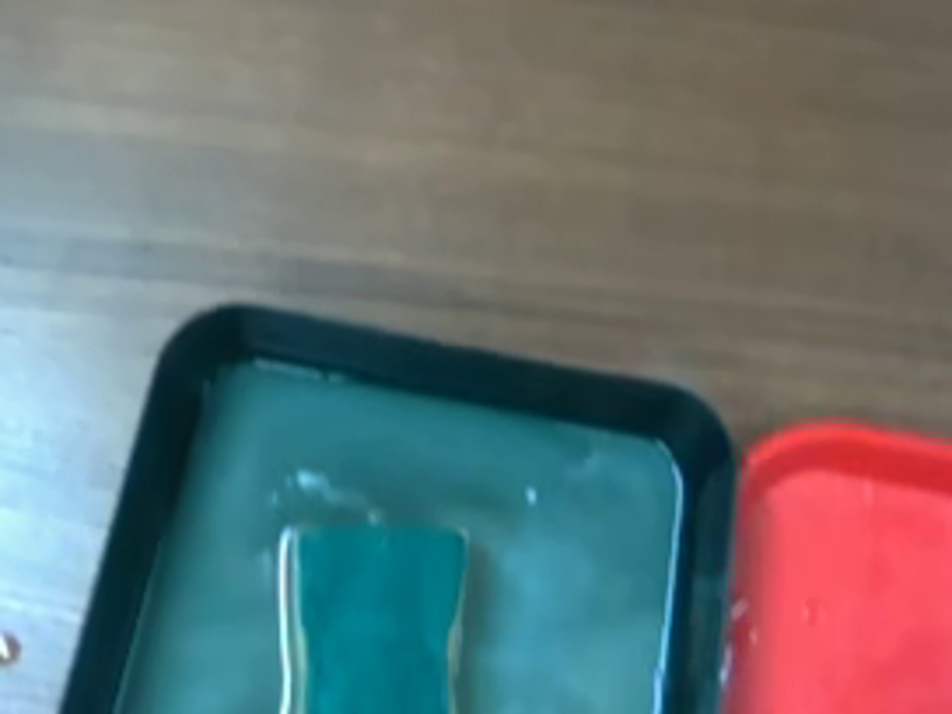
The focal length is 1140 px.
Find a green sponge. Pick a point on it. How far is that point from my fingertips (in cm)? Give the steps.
Where the fingertips would meet: at (430, 597), depth ≈ 9.5 cm
Green sponge: at (376, 575), depth ≈ 34.8 cm
Ahead = object depth − fingertip depth = 34.8 − 9.5 = 25.3 cm
Right of the fingertips ≈ -1.9 cm
Down from the fingertips ≈ 8.3 cm
Distance = √(ahead² + right² + down²) = √(25.3² + (-1.9)² + 8.3²) = 26.7 cm
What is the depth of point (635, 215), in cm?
43.7
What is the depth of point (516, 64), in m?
0.464
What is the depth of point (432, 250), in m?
0.429
